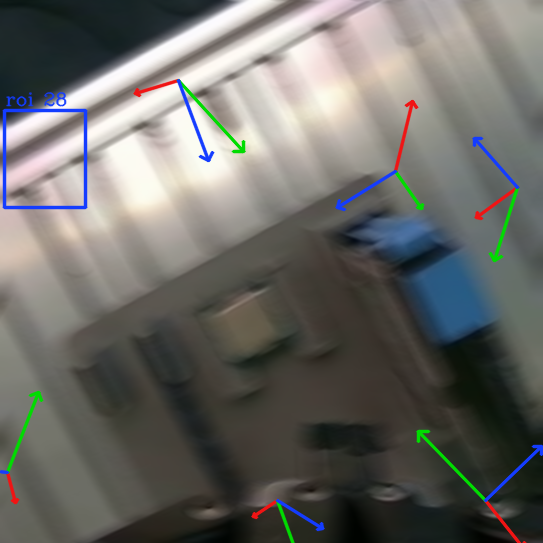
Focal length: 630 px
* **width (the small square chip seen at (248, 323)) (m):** 0.03
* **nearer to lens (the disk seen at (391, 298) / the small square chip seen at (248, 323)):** disk
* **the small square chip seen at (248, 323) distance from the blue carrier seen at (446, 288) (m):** 0.16
